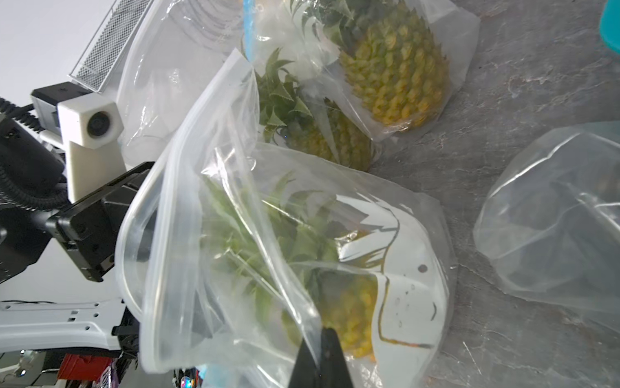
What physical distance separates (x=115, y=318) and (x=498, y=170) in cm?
56.6

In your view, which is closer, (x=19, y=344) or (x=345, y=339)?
(x=345, y=339)

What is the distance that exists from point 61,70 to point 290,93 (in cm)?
59.0

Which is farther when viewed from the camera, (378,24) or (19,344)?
(19,344)

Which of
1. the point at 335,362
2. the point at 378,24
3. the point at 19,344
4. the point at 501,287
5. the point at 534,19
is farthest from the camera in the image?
the point at 19,344

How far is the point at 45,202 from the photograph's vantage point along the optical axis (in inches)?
9.74

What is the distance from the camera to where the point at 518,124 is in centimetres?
27.4

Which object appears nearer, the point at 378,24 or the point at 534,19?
the point at 378,24

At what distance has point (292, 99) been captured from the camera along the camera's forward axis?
315 mm

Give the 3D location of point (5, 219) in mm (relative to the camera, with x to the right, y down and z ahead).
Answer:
(-286, 22, 267)

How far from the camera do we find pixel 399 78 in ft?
0.988

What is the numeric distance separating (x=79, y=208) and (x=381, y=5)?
1.023 feet

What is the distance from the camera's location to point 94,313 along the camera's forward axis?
445mm

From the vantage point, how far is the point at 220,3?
258 mm

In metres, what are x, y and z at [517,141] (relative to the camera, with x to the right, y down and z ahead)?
(0.212, -0.050, 0.268)

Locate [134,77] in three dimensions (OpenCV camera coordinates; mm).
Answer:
(-172, -107, 272)

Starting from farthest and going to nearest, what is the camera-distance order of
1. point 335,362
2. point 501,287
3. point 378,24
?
point 378,24 > point 501,287 > point 335,362

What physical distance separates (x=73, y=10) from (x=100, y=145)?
0.589m

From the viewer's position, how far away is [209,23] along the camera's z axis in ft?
0.870

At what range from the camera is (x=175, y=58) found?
27.3 centimetres

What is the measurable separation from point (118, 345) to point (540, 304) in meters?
0.543

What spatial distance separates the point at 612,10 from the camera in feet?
0.515

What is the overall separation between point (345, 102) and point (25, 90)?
671 mm
